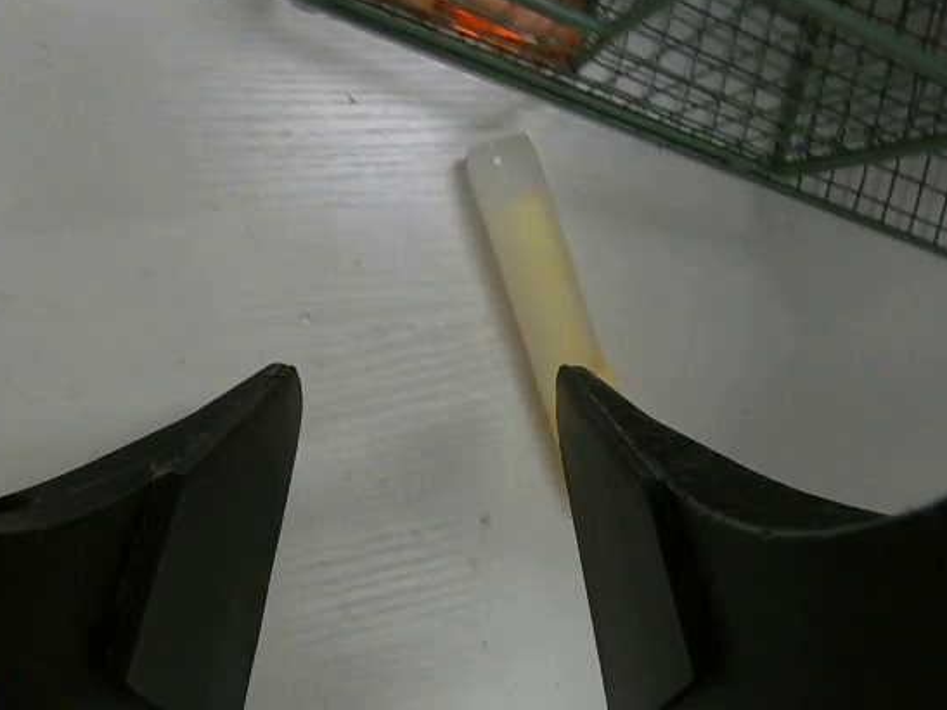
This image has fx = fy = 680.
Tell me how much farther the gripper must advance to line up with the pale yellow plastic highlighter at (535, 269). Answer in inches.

Around 2.2 inches.

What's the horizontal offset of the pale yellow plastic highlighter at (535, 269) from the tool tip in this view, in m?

Right by 0.031 meters.

